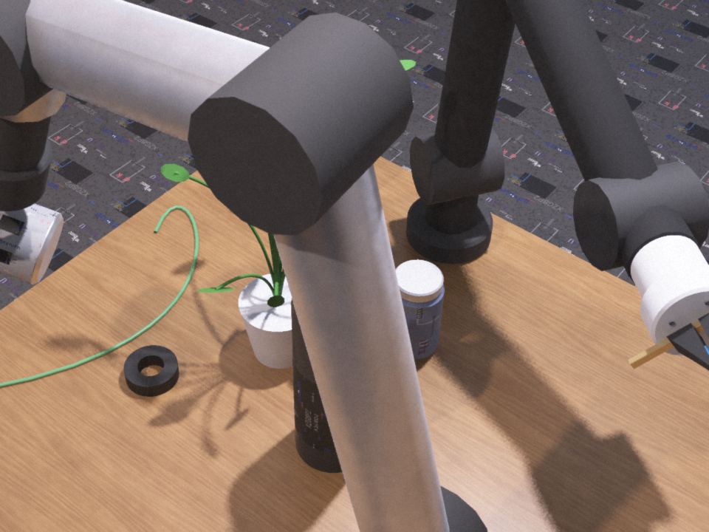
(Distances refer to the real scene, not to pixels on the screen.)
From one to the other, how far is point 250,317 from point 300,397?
155mm

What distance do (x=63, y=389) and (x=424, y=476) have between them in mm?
567

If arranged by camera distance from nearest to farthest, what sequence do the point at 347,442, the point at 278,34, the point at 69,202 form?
the point at 347,442
the point at 69,202
the point at 278,34

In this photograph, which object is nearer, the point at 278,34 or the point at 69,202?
the point at 69,202

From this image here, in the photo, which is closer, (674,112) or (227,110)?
(227,110)

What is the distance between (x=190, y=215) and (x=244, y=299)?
0.26 m

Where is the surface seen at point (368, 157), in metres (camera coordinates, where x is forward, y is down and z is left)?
(0.670, -0.069, -0.009)

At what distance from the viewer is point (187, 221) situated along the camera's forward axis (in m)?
1.47

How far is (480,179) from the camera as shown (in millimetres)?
1335

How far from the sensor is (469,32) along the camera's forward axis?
45.66 inches

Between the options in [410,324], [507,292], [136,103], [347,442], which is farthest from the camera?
[507,292]

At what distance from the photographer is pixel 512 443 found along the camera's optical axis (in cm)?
121.3

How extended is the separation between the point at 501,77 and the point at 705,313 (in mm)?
441

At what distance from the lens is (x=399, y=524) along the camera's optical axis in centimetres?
87.3

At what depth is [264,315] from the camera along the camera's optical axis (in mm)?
1231

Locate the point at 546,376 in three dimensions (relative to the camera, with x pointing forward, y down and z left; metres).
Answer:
(1.284, 0.135, -0.234)

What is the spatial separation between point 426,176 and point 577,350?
0.949 feet

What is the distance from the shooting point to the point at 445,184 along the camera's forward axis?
1322 millimetres

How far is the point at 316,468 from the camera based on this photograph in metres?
1.18

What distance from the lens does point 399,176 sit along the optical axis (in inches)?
60.74

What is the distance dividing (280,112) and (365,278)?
15.3cm

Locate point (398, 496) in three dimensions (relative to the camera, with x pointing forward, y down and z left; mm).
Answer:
(852, 187, -36)
